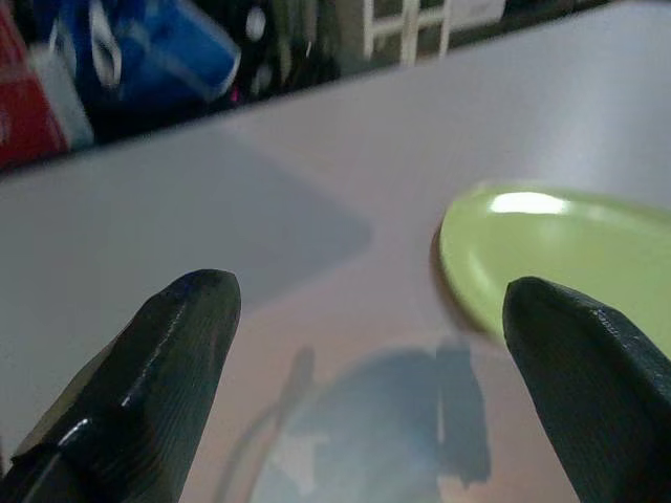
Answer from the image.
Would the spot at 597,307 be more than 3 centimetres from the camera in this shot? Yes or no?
Yes
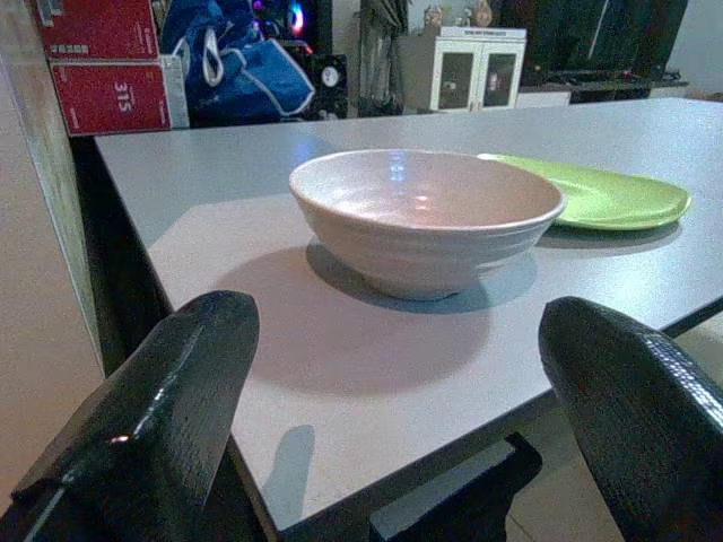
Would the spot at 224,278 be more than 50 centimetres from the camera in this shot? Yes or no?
No
